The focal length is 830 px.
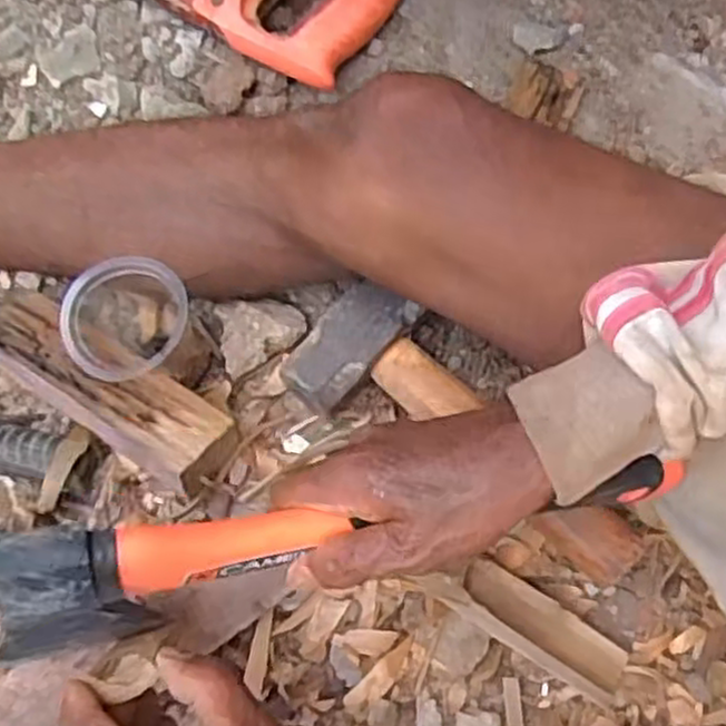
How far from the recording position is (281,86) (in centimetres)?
59.0

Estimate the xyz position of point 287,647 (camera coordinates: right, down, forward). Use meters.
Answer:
(-0.043, 0.172, 0.500)

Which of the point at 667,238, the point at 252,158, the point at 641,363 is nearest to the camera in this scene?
the point at 641,363

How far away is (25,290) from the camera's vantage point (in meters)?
0.550

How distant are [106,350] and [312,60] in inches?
9.25

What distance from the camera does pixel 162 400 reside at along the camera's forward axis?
1.645 feet

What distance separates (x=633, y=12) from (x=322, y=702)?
53.4cm

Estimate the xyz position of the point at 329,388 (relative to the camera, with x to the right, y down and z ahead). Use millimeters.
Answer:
(-18, 16, 505)

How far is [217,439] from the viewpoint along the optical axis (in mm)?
491

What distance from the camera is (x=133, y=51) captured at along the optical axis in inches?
23.52

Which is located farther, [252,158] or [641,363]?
[252,158]

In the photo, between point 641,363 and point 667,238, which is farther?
point 667,238

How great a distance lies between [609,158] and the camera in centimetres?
43.9

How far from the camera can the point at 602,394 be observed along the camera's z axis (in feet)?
1.124

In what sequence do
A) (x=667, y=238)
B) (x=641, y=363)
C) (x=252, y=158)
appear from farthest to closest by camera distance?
(x=252, y=158), (x=667, y=238), (x=641, y=363)

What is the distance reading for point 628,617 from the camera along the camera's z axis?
20.44 inches

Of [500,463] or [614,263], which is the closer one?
[500,463]

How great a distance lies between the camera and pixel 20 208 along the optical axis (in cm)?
51.0

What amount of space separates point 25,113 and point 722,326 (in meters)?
0.477

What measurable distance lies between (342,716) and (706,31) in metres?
0.552

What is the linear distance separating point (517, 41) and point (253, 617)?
17.17 inches

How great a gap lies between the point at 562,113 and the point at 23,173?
1.168 feet

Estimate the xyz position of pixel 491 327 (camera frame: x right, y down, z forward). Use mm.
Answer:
(72, -18, 449)
